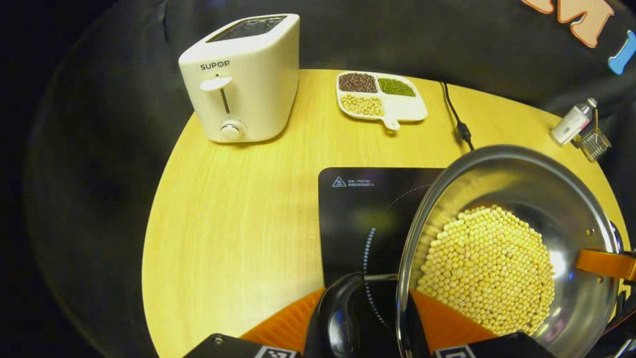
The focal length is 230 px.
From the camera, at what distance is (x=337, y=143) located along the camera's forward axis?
32.3 cm

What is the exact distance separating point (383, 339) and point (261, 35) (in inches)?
13.75

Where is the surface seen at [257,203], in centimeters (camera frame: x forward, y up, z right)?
(26.8, -3.2, -7.4)

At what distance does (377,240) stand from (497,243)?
121mm

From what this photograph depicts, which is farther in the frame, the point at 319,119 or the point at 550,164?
the point at 319,119

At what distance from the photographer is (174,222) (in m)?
0.248

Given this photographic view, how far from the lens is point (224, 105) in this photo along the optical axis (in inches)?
9.75

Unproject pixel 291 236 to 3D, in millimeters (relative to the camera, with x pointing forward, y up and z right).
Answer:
(244, -71, -31)

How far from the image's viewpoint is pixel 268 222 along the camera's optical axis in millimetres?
254

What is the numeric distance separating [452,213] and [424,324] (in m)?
0.134

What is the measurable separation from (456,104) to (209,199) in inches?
19.20

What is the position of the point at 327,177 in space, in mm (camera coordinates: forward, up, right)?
(236, 2, 10)

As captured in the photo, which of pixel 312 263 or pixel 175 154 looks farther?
pixel 175 154

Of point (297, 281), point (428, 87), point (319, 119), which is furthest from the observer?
point (428, 87)

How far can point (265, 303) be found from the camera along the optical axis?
0.201 m

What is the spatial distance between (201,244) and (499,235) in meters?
0.324

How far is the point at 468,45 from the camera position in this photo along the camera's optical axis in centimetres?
33.8

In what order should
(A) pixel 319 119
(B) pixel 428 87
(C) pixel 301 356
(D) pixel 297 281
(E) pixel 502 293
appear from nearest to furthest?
1. (C) pixel 301 356
2. (E) pixel 502 293
3. (D) pixel 297 281
4. (A) pixel 319 119
5. (B) pixel 428 87

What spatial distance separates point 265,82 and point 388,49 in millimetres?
313

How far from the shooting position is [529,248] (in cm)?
15.4

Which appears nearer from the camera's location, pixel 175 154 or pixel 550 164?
pixel 550 164

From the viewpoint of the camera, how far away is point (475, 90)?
1.463 ft

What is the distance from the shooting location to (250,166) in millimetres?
298
